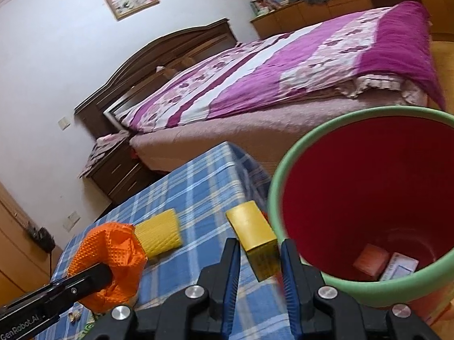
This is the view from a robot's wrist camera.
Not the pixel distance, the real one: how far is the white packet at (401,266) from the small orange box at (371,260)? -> 2 inches
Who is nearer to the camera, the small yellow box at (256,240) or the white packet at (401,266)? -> The small yellow box
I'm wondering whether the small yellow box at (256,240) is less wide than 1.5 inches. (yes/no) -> Yes
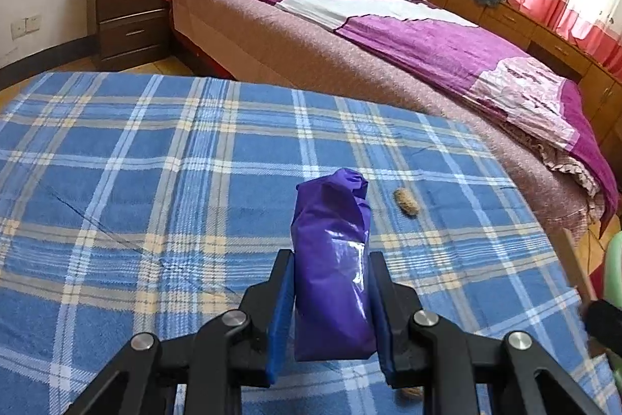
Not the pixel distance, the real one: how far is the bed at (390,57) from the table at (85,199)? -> 30 inches
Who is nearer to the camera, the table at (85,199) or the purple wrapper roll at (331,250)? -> The purple wrapper roll
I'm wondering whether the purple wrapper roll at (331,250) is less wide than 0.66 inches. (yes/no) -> No
